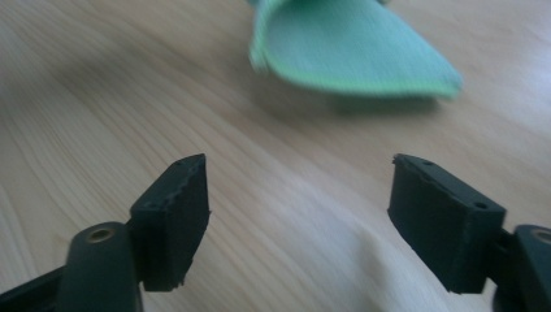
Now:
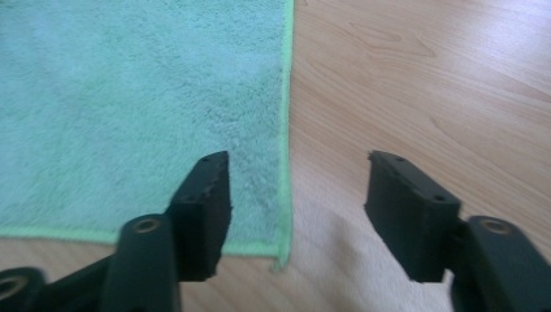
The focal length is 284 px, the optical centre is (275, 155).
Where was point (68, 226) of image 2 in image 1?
hidden
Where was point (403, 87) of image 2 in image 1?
[517, 76]
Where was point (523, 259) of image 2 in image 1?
on the gripper
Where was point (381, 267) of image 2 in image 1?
hidden
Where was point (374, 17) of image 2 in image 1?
[481, 11]
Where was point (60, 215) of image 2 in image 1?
hidden
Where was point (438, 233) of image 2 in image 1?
on the gripper
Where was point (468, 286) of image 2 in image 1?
on the gripper
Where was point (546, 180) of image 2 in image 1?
out of view
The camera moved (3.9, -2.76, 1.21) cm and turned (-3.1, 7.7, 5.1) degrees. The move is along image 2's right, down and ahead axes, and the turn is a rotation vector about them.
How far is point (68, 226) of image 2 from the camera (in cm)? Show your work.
Match in image 1: hidden, so can't triangulate
Depth by eye ~ 14.0 cm
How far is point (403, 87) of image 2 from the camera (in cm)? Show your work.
Match in image 1: (517, 76)
Lens distortion: small
With the camera's turn undone = (517, 76) rotated by (3.1, -7.7, -5.1) degrees = (453, 49)
Disparity in x = 453 - 403 = 50 px
Pixels from centre = 453 - 275 = 178 px
Depth = (focal length * move right - pixels from centre * move ahead) / disparity = (284 * 3.9 - 178 * 1.21) / 50 = (1107.6 - 215.38) / 50 = 892.22 / 50 = 17.8 cm
